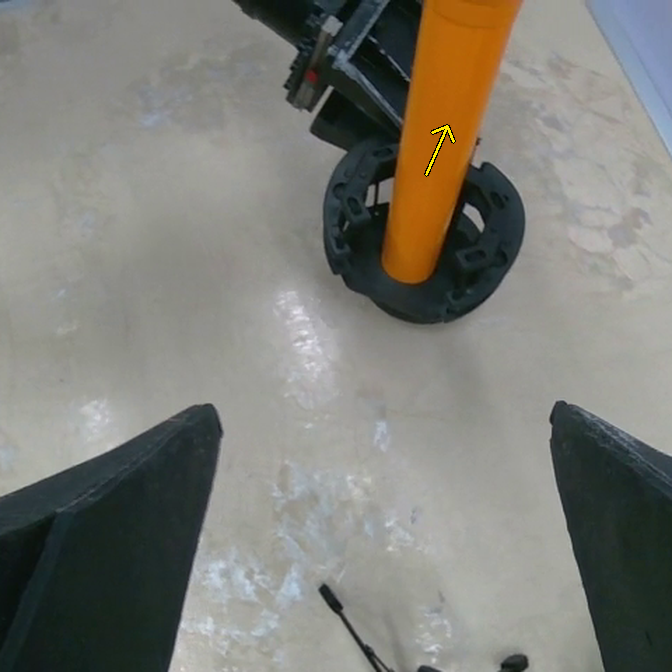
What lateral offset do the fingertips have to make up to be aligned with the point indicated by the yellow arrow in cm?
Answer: right by 2.7cm
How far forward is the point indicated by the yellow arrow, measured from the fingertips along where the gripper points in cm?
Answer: 16.2cm
